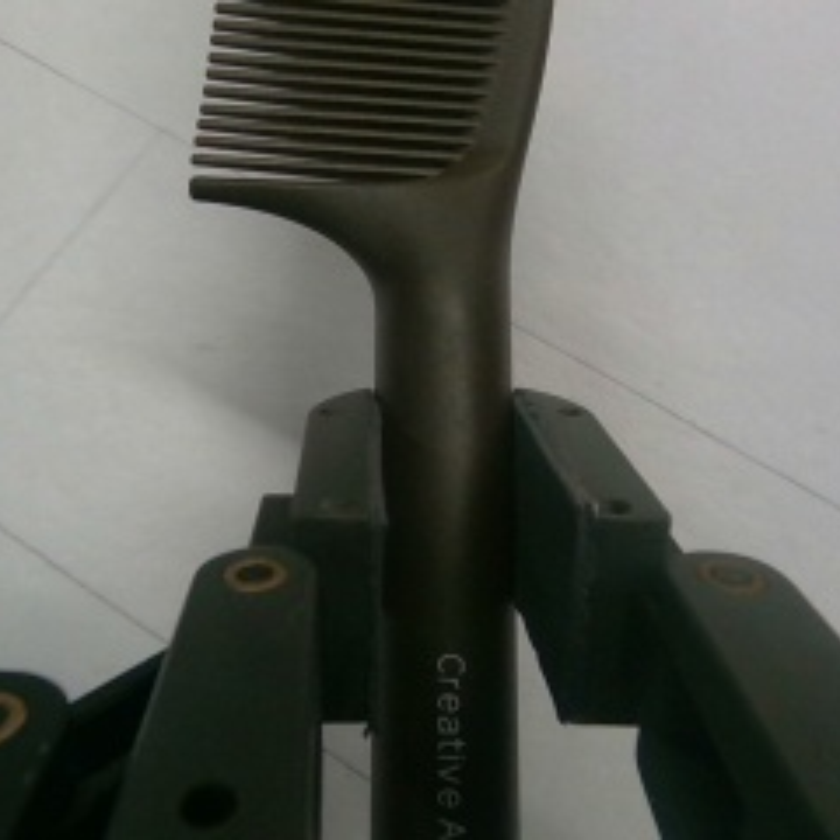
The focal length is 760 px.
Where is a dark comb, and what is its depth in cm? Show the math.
Pixel: (404, 159)
Edges: (204, 92), (488, 92)
Size in the image = 488 - 204 = 284 px
Actual size ≈ 3.5 cm
Depth = focal length * actual size / size in the image = 760 * 3.5 / 284 = 9.4 cm
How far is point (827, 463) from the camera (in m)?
0.158
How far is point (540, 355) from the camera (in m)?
0.164
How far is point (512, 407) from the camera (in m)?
0.093
